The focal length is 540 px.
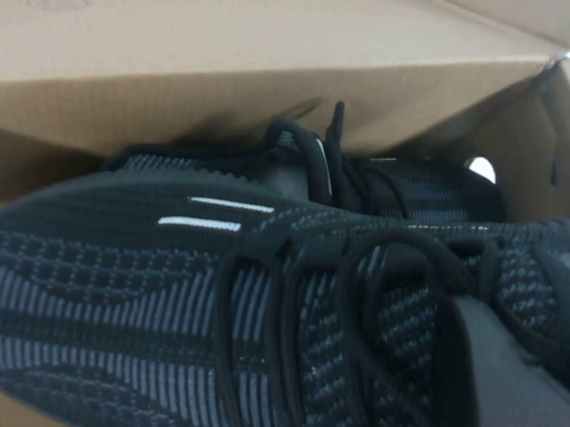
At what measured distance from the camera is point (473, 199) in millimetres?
328

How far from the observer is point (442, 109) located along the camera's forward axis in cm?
31.8

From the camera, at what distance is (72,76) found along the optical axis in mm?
203

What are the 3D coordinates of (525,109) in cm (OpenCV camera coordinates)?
(14.3, -6.5, 31.9)

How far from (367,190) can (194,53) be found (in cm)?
10.7

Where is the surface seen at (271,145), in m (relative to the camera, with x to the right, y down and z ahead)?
(-0.005, -0.036, 0.254)

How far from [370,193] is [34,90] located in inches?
6.16

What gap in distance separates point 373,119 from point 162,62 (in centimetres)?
13.4

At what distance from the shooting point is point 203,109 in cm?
24.4

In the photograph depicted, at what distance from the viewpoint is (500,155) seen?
342 mm

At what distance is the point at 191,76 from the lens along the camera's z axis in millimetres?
220

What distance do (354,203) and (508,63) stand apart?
11.6 centimetres

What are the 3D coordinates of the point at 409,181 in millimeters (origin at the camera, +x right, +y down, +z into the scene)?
(71, -22, 302)

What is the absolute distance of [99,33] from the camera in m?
0.21

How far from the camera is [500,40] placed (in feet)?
0.95

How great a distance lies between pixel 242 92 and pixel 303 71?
0.03 m

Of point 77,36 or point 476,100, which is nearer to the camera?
point 77,36

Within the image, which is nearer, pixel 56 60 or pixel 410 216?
pixel 56 60

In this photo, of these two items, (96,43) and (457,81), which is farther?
(457,81)

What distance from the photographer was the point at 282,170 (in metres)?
0.25

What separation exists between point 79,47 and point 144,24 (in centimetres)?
2.9
